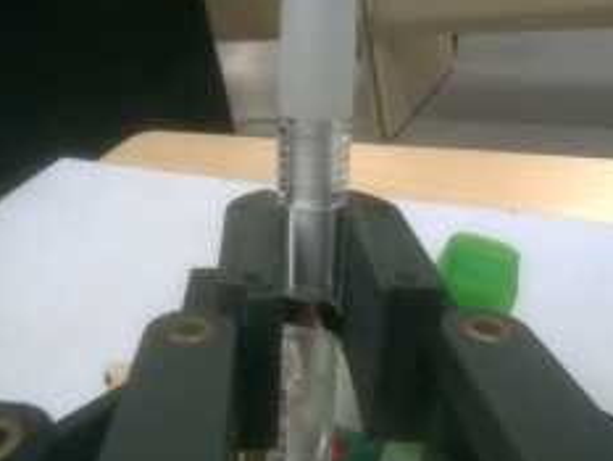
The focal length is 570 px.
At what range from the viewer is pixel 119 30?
1128mm

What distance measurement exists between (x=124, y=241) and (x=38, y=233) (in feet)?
0.27

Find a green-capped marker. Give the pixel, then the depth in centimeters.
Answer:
[474, 272], 9.7 centimeters

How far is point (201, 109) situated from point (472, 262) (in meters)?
1.31

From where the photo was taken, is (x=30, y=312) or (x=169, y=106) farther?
(x=169, y=106)

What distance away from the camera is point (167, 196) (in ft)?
1.35

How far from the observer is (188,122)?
1.31 m

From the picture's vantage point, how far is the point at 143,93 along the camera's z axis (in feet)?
3.91

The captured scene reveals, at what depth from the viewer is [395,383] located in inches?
3.12

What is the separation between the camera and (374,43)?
158.5 centimetres

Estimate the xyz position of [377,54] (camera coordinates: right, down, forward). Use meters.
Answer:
(0.197, -0.500, 1.617)

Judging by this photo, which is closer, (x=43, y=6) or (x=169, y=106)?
(x=43, y=6)

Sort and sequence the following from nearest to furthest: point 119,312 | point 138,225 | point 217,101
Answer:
point 119,312 < point 138,225 < point 217,101

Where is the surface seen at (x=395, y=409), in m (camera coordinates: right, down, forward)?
(0.012, 0.024, 0.080)

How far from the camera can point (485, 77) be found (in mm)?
2024

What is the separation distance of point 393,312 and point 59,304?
0.985 ft

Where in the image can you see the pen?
(314, 122)

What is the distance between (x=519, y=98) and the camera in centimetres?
184.5

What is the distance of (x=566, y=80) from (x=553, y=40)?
0.37m
